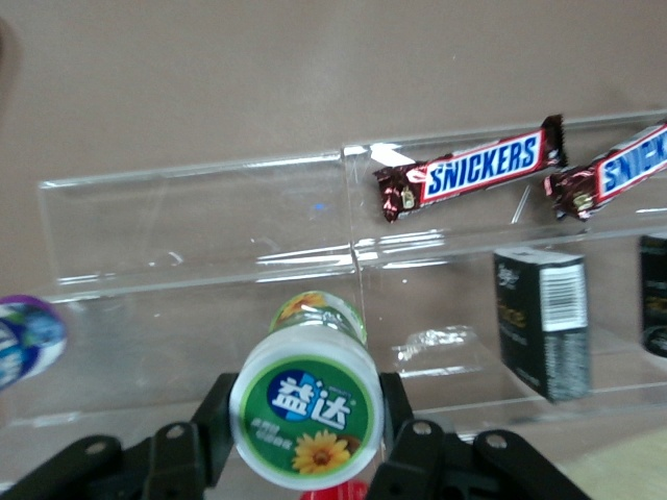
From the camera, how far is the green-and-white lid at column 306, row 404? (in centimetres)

13.1

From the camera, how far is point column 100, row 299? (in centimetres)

33.4

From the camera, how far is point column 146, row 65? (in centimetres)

32.1

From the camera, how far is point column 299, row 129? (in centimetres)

32.7

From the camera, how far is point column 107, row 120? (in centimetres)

32.3

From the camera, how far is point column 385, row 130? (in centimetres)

32.9

